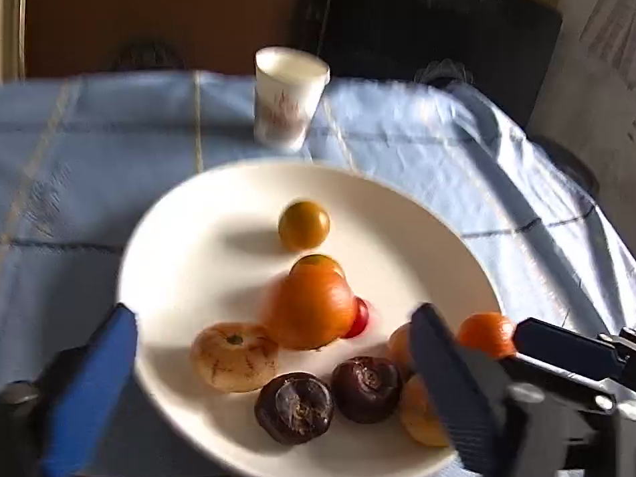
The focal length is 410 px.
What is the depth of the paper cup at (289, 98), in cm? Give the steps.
True size ≈ 6.1 cm
Endpoints: (255, 98), (319, 99)
Size in pixels = √((319 − 255)² + (99 − 98)²) = 64 px
Distance = focal length × true size ÷ size in pixels = 410 × 6.1 ÷ 64 = 39.1 cm
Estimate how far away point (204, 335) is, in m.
0.21
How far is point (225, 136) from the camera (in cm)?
41.8
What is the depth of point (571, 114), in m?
1.29
